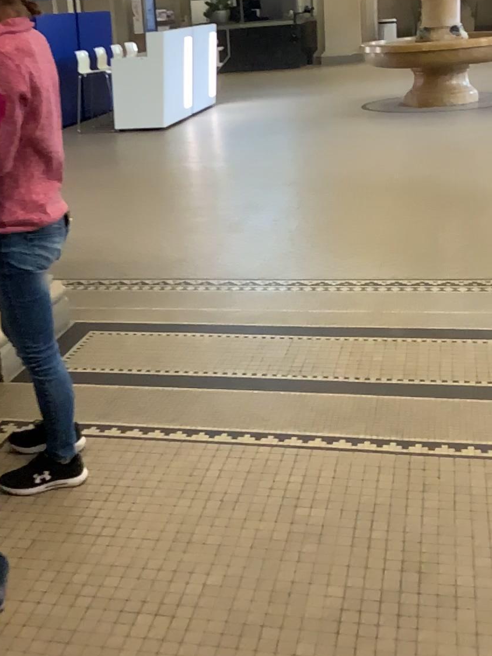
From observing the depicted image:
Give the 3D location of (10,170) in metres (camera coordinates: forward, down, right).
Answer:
(2.49, -0.43, -0.64)

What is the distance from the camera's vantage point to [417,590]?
2.36 metres

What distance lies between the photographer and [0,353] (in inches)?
142

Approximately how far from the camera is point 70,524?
2715 millimetres

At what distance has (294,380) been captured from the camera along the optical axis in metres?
3.64

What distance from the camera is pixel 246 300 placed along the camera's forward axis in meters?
4.51

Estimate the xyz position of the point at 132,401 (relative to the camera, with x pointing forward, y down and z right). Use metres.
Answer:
(3.52, 0.28, -0.43)

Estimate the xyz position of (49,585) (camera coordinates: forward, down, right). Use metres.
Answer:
(2.44, 0.66, -0.51)

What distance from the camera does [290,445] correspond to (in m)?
3.14

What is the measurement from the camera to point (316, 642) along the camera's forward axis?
2.20m

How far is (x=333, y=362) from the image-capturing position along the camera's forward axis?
3.76 metres

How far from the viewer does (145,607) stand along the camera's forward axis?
2.35 metres
